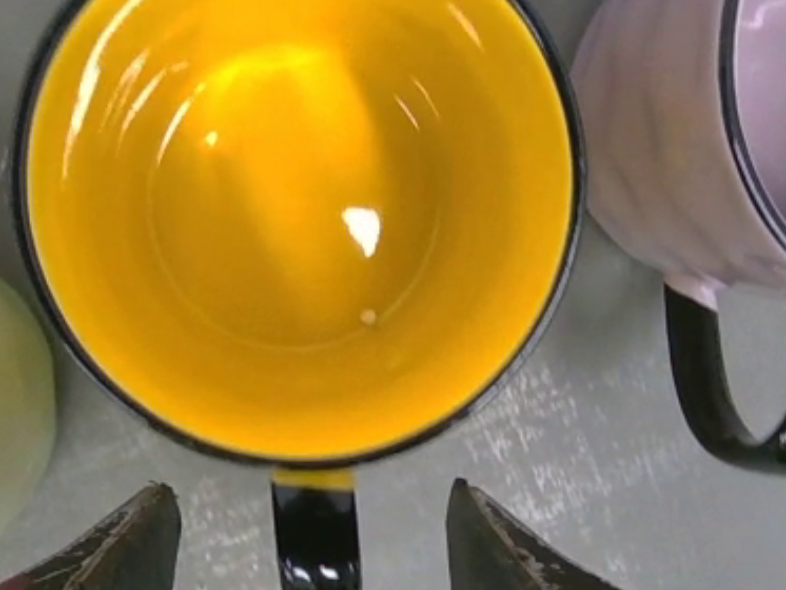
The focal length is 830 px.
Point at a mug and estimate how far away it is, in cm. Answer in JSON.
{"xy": [302, 281], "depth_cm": 17.0}
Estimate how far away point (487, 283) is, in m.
0.140
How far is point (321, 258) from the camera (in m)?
0.170
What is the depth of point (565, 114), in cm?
12.2
